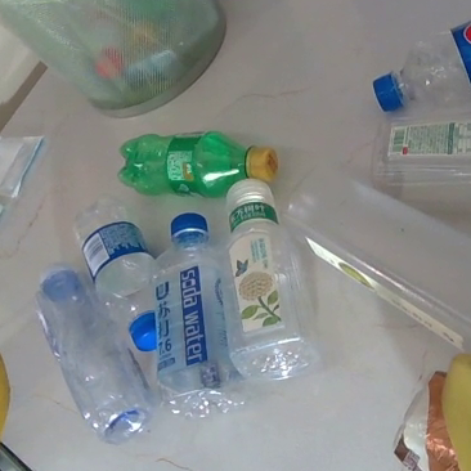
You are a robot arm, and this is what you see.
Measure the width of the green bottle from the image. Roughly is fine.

5 cm.

